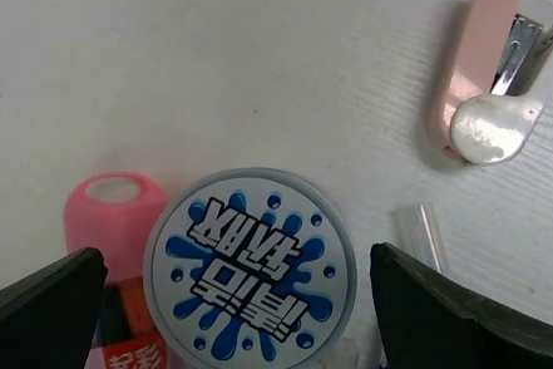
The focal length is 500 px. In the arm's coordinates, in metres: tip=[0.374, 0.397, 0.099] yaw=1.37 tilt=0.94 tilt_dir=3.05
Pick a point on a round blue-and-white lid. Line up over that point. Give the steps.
Round blue-and-white lid: pixel (251, 277)
Where the gripper would land: (235, 256)
Error right in the image ≈ 0.006 m
Error up in the image ≈ -0.005 m
Image right, in the arm's axes = (cos(yaw), sin(yaw)) = (cos(1.37), sin(1.37)) = (0.199, 0.980)
Image up, in the arm's axes = (-sin(yaw), cos(yaw)) = (-0.980, 0.199)
Move = error right × image right + error up × image up = 0.006 × (0.199, 0.980) + (-0.005) × (-0.980, 0.199) = (0.006, 0.005) m
Target = tip + move = (0.374, 0.397) + (0.006, 0.005) = (0.380, 0.402) m
Distance to move = √(0.006² + 0.005²) = 0.008 m
Lined up before moving (within 0.02 m)? 0.008 < 0.02, so yes
